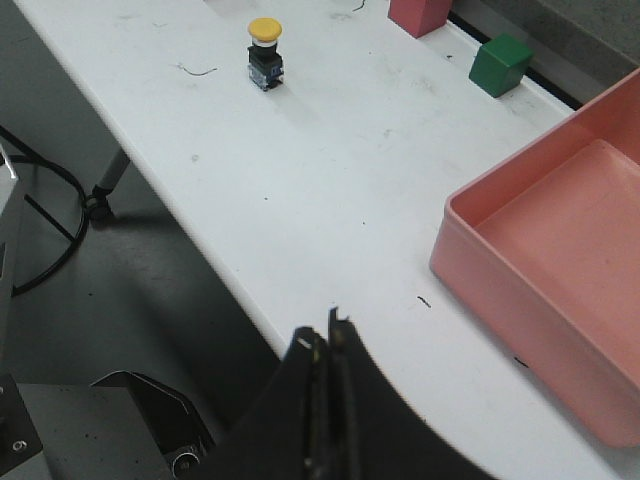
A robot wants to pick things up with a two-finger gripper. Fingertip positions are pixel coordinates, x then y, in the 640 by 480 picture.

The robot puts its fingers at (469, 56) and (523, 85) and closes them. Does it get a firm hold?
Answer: Yes

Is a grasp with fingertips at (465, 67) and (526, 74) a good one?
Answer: No

